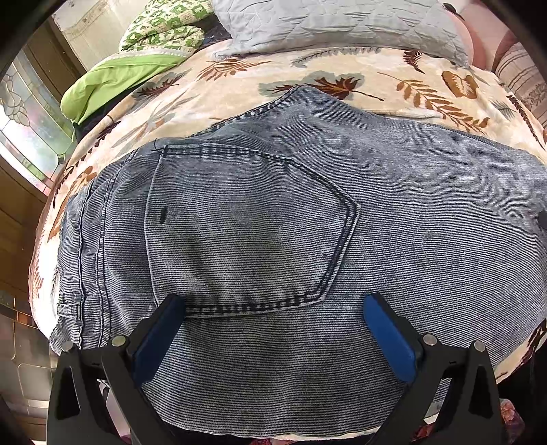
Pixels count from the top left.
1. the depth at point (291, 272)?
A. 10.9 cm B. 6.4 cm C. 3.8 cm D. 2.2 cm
A. 10.9 cm
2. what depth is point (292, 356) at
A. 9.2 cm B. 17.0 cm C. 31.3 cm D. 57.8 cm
A. 9.2 cm
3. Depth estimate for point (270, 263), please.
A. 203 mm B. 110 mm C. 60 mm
B. 110 mm
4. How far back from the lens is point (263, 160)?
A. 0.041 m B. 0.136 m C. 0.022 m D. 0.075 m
B. 0.136 m
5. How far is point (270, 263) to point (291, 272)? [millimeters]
12 mm
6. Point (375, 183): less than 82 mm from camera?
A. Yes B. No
B. No
